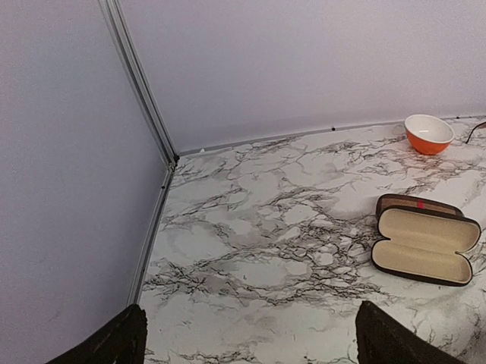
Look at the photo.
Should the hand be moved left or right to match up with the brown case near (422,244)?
With the gripper as reference, the brown case near (422,244) sits to the right.
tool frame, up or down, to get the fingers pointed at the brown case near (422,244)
For pointing at the brown case near (422,244), the required vertical shift in the gripper's own frame is down.
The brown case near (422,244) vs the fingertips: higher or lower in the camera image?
The brown case near (422,244) is higher in the camera image.
